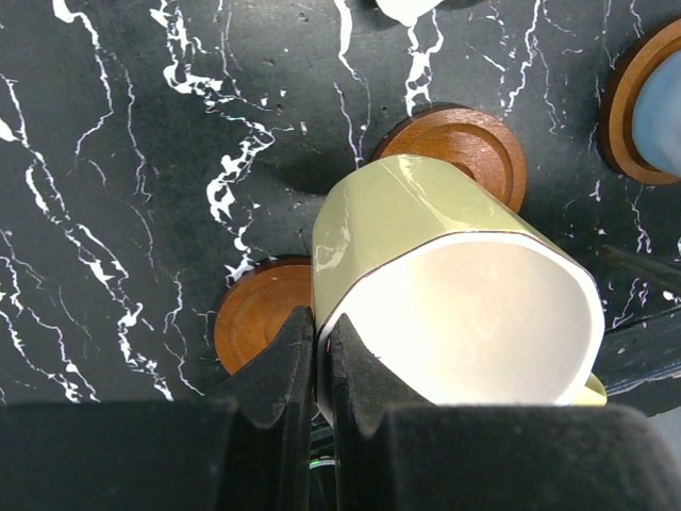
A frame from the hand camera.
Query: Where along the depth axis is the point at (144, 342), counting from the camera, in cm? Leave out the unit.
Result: 31.6
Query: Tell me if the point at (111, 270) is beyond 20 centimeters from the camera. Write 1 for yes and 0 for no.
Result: 1
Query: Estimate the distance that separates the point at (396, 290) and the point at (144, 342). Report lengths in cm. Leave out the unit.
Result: 21.5
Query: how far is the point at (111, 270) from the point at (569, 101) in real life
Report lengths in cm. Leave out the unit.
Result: 31.8
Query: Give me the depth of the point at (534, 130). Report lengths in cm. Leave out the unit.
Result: 30.8
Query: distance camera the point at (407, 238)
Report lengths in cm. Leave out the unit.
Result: 12.3
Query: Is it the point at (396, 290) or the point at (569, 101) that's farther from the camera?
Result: point at (569, 101)
